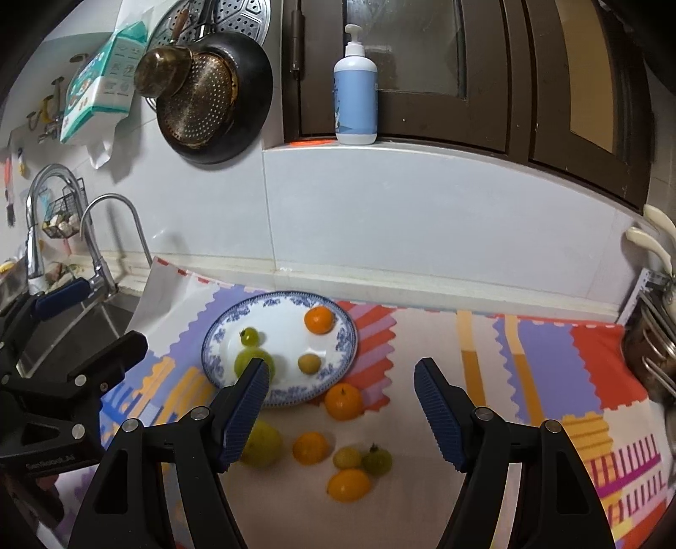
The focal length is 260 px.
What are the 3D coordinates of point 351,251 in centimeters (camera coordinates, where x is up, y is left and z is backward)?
(5.9, -1.5, -39.6)

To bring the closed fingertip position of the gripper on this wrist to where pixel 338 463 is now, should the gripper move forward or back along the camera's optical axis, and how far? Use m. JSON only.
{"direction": "forward", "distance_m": 0.073}

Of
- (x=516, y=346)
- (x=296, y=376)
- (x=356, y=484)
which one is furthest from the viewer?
(x=516, y=346)

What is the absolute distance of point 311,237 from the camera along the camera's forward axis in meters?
0.396

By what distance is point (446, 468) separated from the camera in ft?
0.660

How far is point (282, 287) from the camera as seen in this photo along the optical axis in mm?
444

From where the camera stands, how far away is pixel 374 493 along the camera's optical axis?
0.612 ft

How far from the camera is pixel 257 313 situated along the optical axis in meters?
0.401

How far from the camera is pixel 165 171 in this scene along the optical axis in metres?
0.372

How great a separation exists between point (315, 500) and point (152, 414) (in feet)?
0.741

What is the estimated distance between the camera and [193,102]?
0.253 metres

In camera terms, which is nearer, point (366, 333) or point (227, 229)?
point (366, 333)

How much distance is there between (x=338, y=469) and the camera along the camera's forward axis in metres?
0.209

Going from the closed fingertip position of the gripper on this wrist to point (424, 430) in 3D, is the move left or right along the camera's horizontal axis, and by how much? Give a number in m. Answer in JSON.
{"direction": "right", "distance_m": 0.088}

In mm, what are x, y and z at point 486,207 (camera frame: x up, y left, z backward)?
(115, -199, -308)

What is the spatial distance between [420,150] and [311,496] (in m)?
0.411

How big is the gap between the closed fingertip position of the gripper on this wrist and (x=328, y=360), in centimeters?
19.9

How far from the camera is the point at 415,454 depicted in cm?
22.0

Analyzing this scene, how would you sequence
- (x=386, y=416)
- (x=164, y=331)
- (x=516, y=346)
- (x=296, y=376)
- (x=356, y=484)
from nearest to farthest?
1. (x=356, y=484)
2. (x=386, y=416)
3. (x=296, y=376)
4. (x=516, y=346)
5. (x=164, y=331)

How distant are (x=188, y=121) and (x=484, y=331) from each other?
55.5cm

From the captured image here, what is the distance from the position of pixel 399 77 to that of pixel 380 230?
25.4cm

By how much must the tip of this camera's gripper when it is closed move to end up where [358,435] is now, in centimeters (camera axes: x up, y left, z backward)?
(-11.5, -1.6, -11.3)

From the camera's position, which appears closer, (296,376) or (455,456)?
(455,456)

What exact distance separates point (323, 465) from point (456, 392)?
0.638 feet

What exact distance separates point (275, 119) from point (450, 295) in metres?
0.390

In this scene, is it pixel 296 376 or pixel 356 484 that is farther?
pixel 296 376

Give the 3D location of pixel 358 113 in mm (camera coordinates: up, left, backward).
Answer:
(233, -22, -285)
